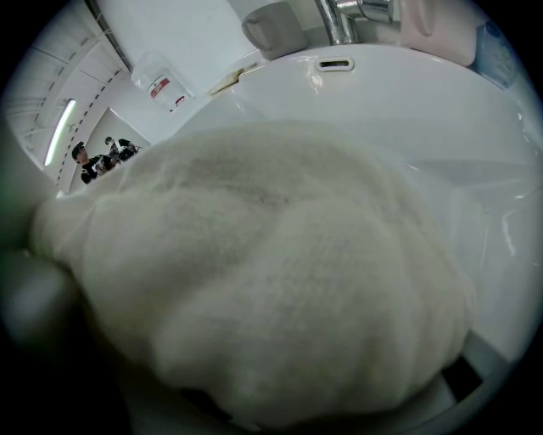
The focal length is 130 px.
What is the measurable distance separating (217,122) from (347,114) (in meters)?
0.30

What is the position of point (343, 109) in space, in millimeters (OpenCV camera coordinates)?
(101, -148, 138)

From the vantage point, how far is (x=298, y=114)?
201 mm

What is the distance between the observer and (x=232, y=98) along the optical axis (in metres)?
0.27

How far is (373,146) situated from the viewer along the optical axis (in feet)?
0.46

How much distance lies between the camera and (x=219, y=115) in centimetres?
27.8

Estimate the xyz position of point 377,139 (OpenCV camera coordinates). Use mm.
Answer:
(144, -101, 132)

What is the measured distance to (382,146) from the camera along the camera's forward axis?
0.13 metres

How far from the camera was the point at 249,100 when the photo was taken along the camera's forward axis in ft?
0.82

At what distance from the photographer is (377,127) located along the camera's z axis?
0.12 m

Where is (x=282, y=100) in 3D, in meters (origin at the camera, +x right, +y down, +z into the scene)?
(0.021, -0.215, 0.199)

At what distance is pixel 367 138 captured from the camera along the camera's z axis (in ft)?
0.46

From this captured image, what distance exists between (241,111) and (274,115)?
11.9 centimetres

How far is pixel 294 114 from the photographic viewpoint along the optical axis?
0.20 meters

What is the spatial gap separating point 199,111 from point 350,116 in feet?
1.13
